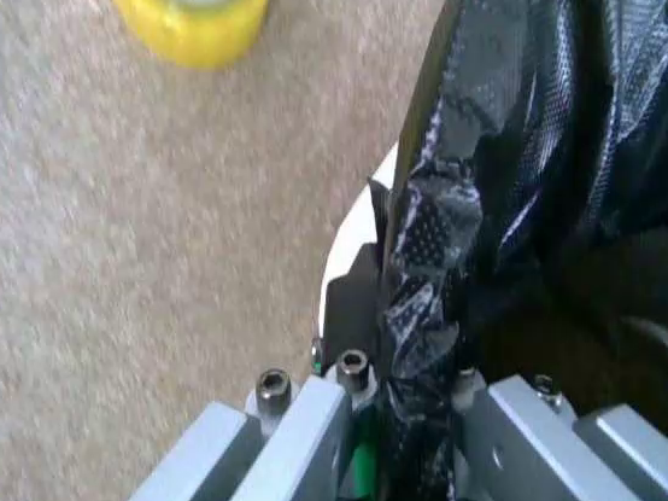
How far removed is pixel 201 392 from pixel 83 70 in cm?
19.3

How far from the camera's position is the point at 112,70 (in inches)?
11.39

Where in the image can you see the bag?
(428,217)

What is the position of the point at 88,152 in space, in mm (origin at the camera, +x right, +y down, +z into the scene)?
(-173, -52, 281)

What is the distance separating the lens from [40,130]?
0.272 metres

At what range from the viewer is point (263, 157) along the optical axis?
32.0 centimetres

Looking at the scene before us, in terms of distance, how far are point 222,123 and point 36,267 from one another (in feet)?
0.481

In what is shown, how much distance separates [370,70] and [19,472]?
0.345 meters

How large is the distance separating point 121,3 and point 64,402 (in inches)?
8.21

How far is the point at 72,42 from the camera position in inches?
11.12

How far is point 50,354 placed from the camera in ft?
0.859

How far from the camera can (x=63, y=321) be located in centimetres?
26.7

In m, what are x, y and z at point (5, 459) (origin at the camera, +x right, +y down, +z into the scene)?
(-0.207, 0.099, 0.247)

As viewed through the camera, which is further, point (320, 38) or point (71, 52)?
point (320, 38)

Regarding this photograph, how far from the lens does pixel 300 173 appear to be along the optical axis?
32.9 centimetres

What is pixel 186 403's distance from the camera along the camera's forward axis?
287mm
